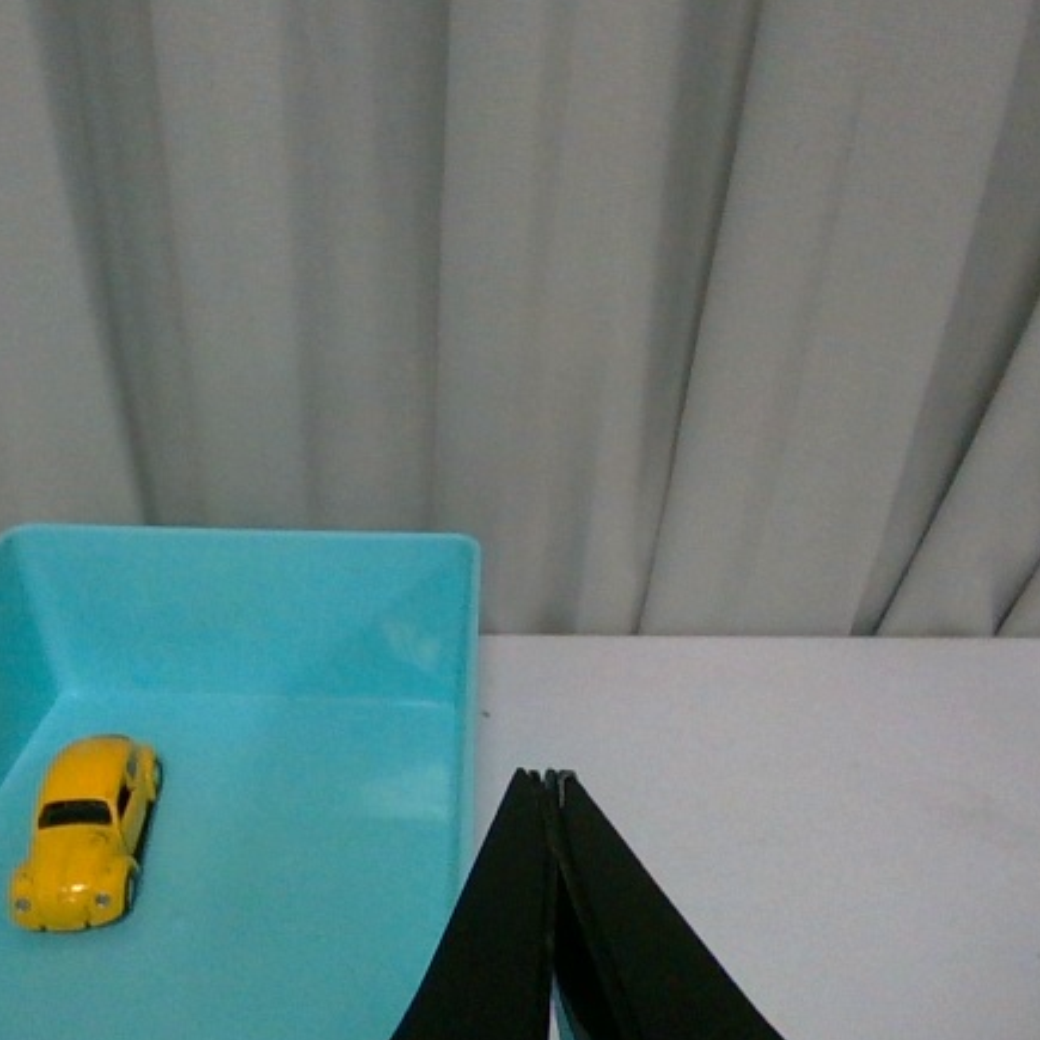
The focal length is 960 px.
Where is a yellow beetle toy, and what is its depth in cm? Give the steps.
Location: (87, 830)
Edges: (58, 932), (122, 736)
Apparent span = sqrt((122 - 58)**2 + (932 - 736)**2) = 206 px
True span ~ 9.0 cm
Distance = focal length * true span / apparent span = 960 * 9.0 / 206 = 41.9 cm
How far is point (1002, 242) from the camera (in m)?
0.452
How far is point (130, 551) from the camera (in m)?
0.486
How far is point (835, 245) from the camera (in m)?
0.434
